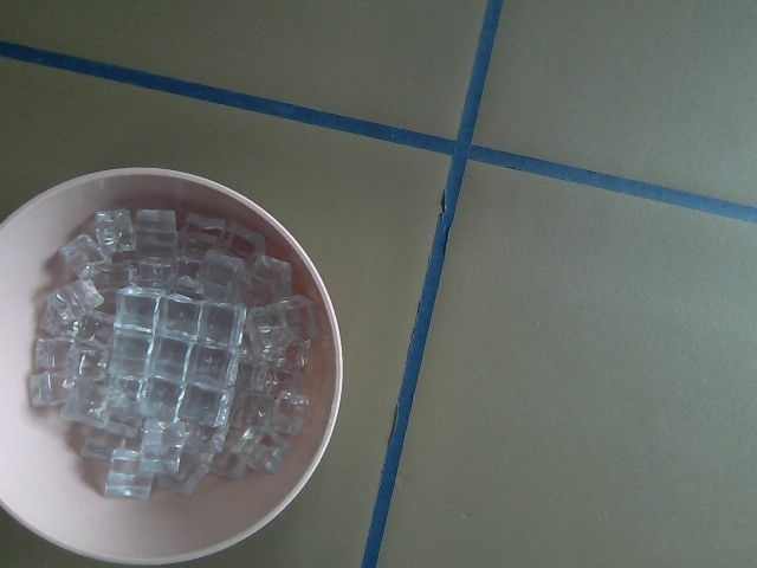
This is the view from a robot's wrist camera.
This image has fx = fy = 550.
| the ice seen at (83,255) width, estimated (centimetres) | 2.1 |
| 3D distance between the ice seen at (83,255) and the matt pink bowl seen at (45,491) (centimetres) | 13.4 |
